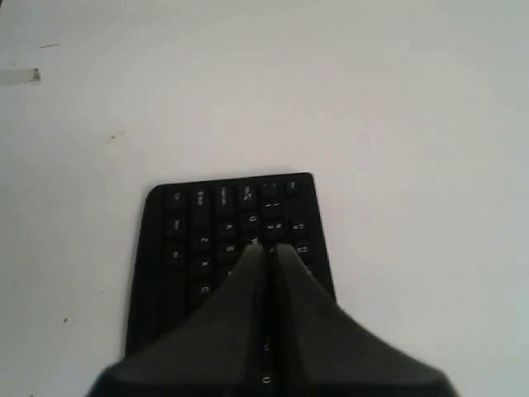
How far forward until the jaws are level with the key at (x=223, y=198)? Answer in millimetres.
roughly 202 millimetres
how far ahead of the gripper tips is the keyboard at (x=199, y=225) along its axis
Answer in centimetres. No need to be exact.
roughly 18 centimetres
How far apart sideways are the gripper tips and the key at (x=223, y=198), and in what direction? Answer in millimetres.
left by 32 millimetres
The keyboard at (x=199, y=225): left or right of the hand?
left
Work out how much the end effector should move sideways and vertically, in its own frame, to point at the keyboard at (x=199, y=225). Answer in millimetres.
left by 49 millimetres and down by 68 millimetres
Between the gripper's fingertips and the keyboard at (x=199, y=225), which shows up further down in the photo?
the gripper's fingertips
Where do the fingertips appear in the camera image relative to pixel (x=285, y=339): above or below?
above
